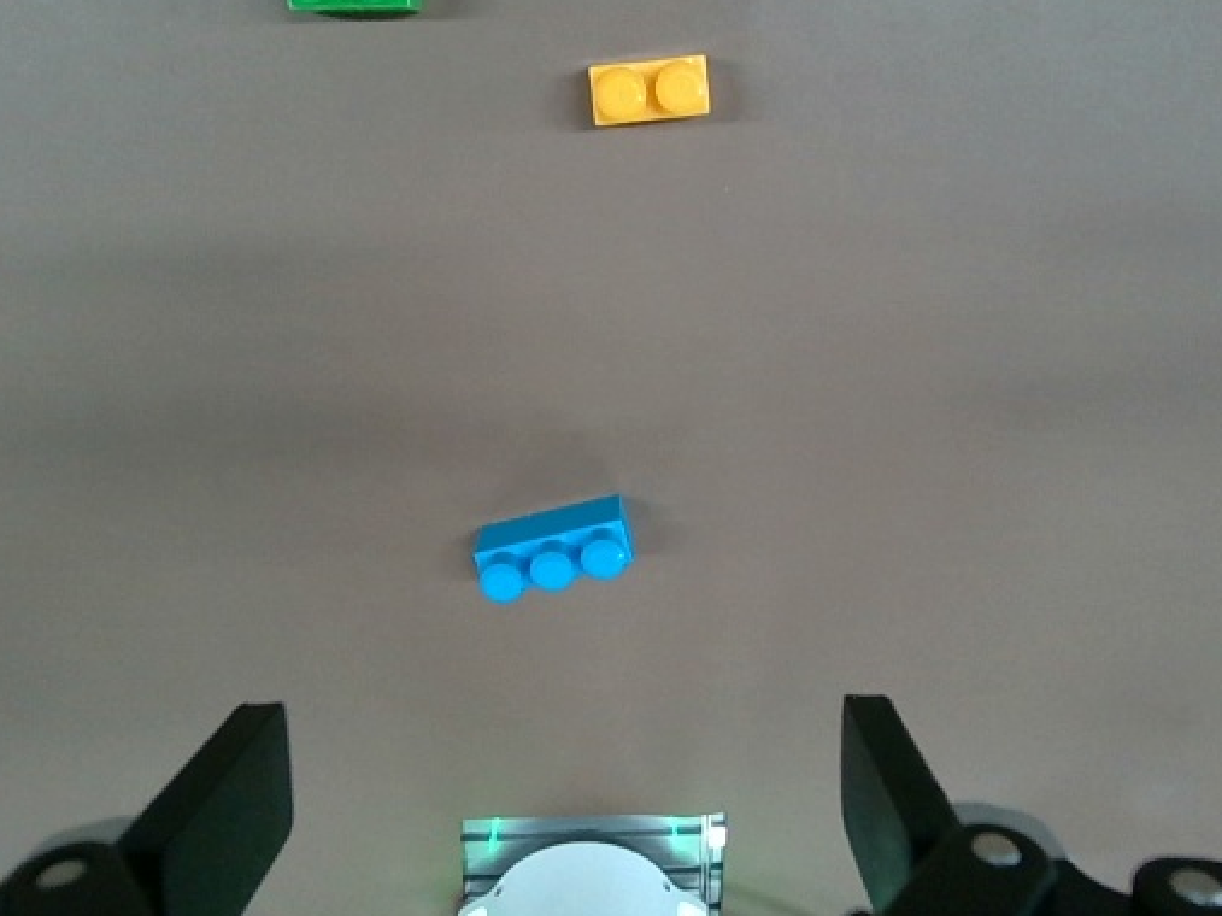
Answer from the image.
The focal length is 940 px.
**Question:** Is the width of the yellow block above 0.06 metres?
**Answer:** No.

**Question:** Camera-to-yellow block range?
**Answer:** 0.500 metres.

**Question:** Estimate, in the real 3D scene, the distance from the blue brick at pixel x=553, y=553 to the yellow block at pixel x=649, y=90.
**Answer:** 0.277 metres.

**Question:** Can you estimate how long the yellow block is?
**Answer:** 0.065 metres.

